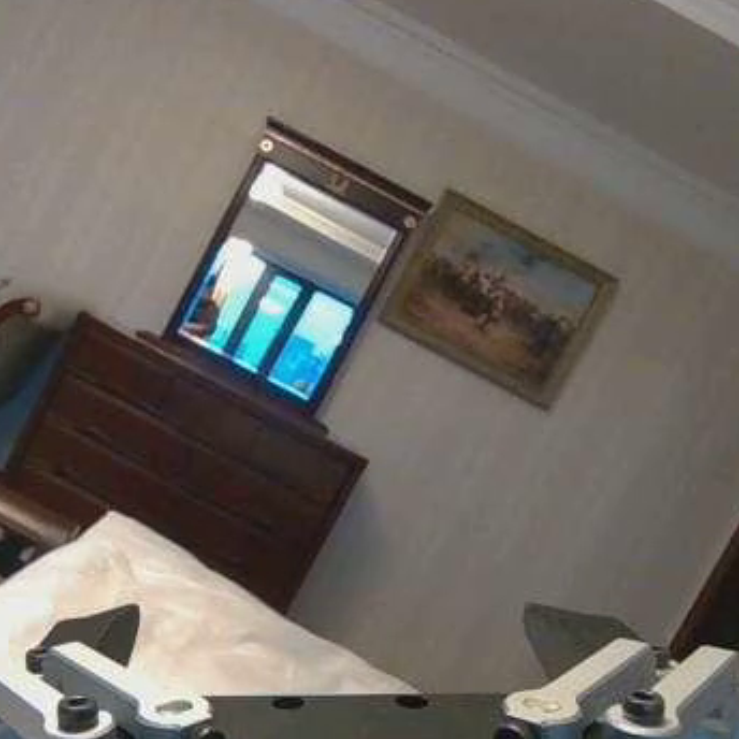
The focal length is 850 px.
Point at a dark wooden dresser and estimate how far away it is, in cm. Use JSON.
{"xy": [134, 432], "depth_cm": 296.2}
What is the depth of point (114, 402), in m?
2.957
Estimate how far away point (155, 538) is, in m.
1.578
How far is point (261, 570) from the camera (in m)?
2.996
